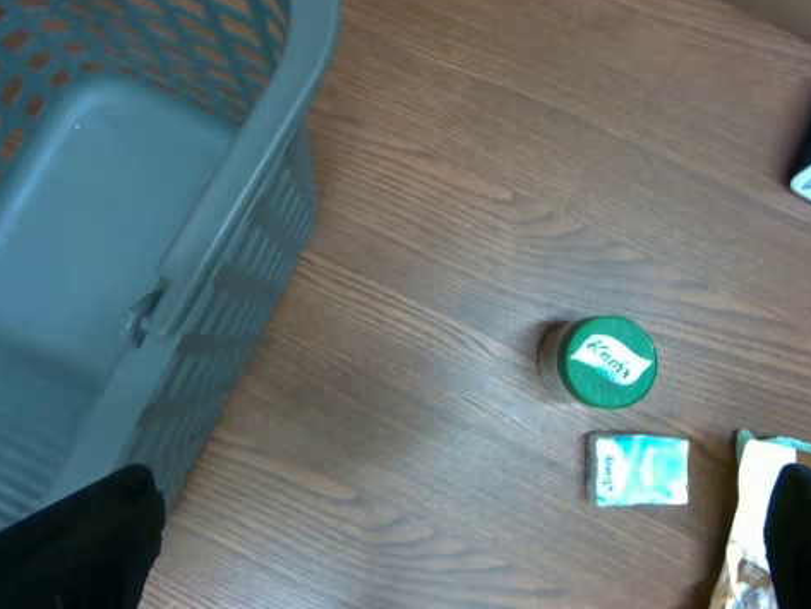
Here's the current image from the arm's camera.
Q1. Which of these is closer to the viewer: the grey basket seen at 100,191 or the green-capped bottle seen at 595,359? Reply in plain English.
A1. Of the green-capped bottle seen at 595,359 and the grey basket seen at 100,191, the one nearer the lens is the green-capped bottle.

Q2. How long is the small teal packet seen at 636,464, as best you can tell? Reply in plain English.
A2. In real life, the small teal packet seen at 636,464 is about 7.7 centimeters long.

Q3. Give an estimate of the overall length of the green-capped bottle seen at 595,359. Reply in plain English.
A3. The overall length of the green-capped bottle seen at 595,359 works out to 9.0 centimeters.

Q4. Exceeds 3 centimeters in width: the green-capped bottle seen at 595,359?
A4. yep

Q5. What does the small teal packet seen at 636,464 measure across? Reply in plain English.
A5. Measured across, the small teal packet seen at 636,464 comes to 5.4 centimeters.

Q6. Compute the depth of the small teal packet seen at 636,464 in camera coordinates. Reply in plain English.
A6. The small teal packet seen at 636,464 lies at roughly 43.5 centimeters from the camera.

